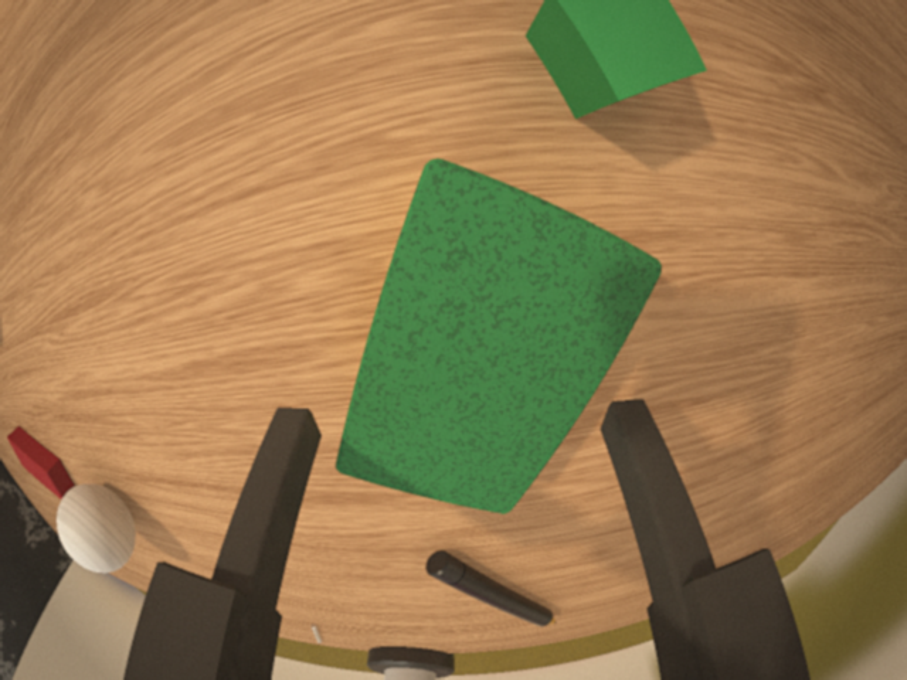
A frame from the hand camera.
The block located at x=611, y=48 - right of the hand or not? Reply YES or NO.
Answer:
YES
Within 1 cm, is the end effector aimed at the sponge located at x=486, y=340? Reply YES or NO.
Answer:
NO
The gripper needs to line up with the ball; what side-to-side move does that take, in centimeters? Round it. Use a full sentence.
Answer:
Laterally, the ball lies away from the gripper tips by 23 cm left.
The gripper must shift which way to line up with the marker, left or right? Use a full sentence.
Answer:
The marker is positioned to the gripper's right.
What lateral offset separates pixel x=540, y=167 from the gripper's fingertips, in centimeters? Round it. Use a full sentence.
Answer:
The lateral move that lines the hand up with pixel x=540, y=167 is 2 cm right.
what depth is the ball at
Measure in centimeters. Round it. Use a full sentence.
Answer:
Measured from the camera, the ball is 13 cm away.
